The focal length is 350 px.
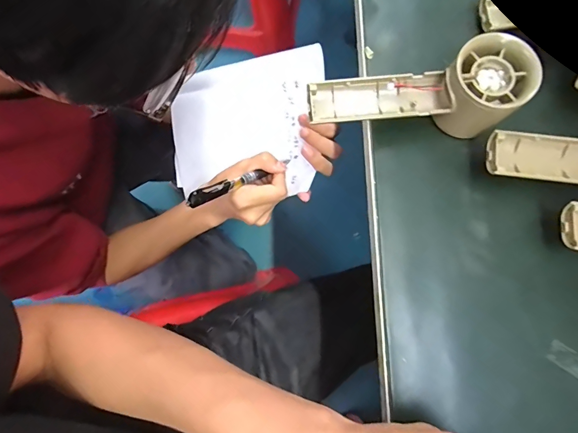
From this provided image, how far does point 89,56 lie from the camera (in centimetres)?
16.2

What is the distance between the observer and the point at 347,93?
0.892ft

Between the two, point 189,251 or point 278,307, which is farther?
point 189,251

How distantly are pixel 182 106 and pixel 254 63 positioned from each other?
0.114 metres

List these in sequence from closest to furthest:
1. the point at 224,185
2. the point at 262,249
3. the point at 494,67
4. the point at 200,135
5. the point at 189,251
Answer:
the point at 494,67 → the point at 224,185 → the point at 200,135 → the point at 189,251 → the point at 262,249

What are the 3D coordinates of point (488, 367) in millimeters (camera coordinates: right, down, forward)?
(148, 112, 263)

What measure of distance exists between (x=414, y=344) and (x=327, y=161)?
0.215m

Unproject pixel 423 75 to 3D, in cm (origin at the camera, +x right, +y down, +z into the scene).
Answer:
(10.3, -10.8, 27.0)

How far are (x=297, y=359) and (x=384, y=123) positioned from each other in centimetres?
30.0

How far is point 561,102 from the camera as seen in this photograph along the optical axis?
11.52 inches

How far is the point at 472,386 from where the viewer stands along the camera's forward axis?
0.261 metres

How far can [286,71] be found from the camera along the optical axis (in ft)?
1.353

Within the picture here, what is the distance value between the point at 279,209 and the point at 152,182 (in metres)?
0.309

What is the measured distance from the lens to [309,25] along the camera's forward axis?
131.0 centimetres

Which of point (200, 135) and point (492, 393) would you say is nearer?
point (492, 393)

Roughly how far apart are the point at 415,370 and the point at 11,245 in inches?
15.63

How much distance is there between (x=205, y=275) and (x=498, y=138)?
60.8 centimetres

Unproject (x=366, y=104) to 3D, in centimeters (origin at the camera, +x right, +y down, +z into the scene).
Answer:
(6.0, -8.7, 27.5)

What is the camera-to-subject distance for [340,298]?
1.654 ft

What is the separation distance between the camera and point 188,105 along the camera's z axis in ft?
1.530

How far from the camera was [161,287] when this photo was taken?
724 millimetres

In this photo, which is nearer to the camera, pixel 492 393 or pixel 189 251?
pixel 492 393

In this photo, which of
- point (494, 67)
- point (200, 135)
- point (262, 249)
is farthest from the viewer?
point (262, 249)
